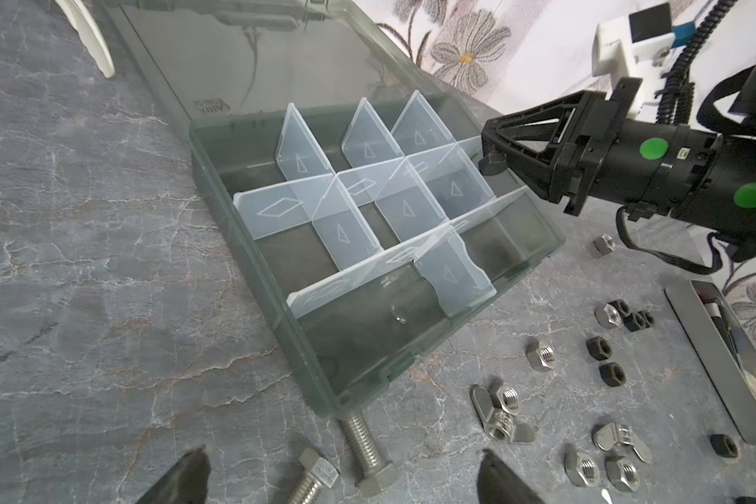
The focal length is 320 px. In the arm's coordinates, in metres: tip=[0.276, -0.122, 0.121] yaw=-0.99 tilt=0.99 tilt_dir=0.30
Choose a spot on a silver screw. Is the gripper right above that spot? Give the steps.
Silver screw: at (320, 474)
Spot straight below the gripper: (261, 464)
Gap right in the picture ≈ 0.027 m
Gap up in the picture ≈ -0.004 m
Picture right, in the arm's axes = (cos(yaw), sin(yaw)) = (cos(-0.99), sin(-0.99)) = (0.549, -0.836)
Picture up, in the arm's axes = (-sin(yaw), cos(yaw)) = (0.836, 0.549)
Move = gap right × picture right + gap up × picture up = 0.027 × (0.549, -0.836) + (-0.004) × (0.836, 0.549) = (0.011, -0.025) m
Target = tip + move = (0.276, -0.122) + (0.011, -0.025) = (0.287, -0.147) m
Length of the move = √(0.011² + (-0.025)²) = 0.027 m
Lined up (within 0.02 m)? 0.027 ≥ 0.02, so no
